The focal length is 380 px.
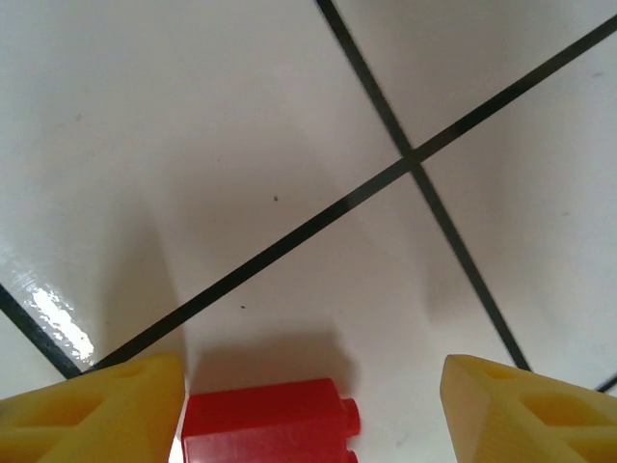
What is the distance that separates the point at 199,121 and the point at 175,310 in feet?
0.15

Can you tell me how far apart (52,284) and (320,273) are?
0.209 feet

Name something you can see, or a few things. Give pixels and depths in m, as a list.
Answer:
- loose red brick (265, 424): 0.088 m

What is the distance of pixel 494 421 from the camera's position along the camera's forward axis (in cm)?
7.0

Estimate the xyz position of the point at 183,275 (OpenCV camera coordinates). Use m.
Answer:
(-0.030, 0.010, 0.093)

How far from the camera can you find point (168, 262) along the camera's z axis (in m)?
0.09

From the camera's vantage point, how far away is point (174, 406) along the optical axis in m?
0.09

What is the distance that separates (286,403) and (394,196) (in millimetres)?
59

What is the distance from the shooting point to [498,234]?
0.11 metres

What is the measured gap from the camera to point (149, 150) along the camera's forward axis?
0.09m

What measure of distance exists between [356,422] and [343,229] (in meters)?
0.05

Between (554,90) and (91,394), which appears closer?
(91,394)

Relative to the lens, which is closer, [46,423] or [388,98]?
[46,423]

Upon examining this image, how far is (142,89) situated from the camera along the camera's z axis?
8.4 cm

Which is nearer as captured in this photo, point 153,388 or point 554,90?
point 153,388

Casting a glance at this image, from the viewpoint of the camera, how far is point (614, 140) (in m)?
0.11

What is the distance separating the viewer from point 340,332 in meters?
0.10

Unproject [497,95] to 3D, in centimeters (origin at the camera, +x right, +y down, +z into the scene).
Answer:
(5.0, -3.6, 9.9)
